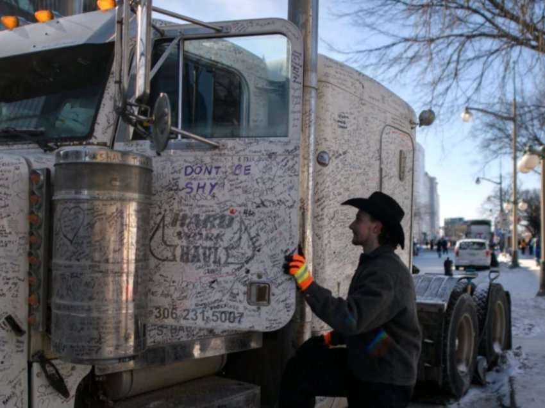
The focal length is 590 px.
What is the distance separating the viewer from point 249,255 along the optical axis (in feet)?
9.57

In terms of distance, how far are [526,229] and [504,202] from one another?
85.4 feet

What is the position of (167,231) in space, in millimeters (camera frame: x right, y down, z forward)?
(-530, 140, 2980)

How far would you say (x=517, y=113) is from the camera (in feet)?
71.4

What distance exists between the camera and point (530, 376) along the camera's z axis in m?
6.58

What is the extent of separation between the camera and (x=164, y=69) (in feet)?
10.5

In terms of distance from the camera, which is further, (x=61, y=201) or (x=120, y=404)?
(x=120, y=404)

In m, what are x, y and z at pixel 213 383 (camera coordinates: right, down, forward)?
(-0.35, 1.05, 3.48)

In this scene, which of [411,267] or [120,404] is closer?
[120,404]

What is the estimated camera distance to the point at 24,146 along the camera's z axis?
3098 millimetres

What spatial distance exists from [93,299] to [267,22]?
164 cm

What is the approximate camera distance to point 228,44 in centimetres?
313

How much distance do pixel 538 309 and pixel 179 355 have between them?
11.1 meters

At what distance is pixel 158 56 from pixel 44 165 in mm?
859

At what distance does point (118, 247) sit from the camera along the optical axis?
2.55m

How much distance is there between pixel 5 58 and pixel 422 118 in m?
3.13

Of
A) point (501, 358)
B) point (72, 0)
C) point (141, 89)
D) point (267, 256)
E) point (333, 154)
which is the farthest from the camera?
point (501, 358)

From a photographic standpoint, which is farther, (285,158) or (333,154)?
(333,154)

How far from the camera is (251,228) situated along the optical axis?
115 inches

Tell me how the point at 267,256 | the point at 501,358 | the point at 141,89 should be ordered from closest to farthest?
the point at 141,89 < the point at 267,256 < the point at 501,358

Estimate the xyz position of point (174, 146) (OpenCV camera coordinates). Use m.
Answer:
(-0.50, -0.29, 3.03)

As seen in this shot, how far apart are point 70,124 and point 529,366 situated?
624 centimetres

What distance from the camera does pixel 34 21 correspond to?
13.4 feet
